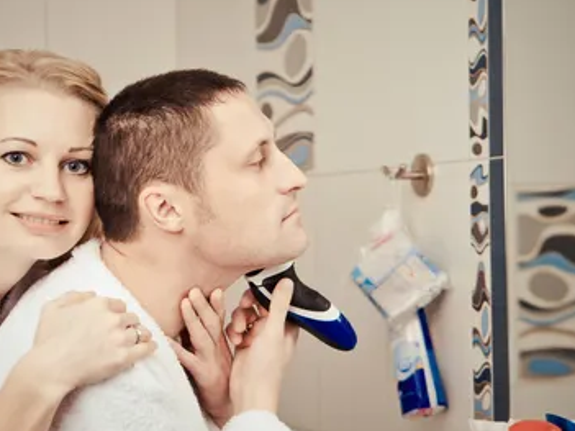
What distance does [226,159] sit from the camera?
4.54ft

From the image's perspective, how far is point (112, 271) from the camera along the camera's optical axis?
4.60 ft

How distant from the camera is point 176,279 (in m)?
1.42

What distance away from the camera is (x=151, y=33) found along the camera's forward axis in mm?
2053

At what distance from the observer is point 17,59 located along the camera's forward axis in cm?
148

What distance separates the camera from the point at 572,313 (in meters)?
1.70

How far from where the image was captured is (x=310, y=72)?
2.10m

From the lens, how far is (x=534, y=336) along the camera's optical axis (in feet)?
5.66

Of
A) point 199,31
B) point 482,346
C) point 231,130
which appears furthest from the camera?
point 199,31

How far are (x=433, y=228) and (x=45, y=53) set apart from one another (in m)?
0.65

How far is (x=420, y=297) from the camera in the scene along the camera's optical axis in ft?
5.90

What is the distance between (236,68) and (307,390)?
1.90 feet

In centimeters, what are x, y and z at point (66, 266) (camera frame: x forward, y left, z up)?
(141, 25, -6)

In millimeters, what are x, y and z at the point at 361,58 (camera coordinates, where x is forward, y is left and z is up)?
(2000, -118, 253)

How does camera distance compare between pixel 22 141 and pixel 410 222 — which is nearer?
pixel 22 141

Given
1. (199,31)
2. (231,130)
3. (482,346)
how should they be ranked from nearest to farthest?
(231,130) → (482,346) → (199,31)

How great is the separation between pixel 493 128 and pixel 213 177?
514mm

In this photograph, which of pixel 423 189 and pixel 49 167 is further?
pixel 423 189

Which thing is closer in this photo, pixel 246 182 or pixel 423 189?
pixel 246 182

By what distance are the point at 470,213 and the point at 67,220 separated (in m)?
0.61

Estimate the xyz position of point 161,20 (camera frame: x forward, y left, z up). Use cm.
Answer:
(206, 21, 32)

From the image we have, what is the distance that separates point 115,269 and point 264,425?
0.25m

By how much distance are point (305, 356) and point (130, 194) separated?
2.73 ft
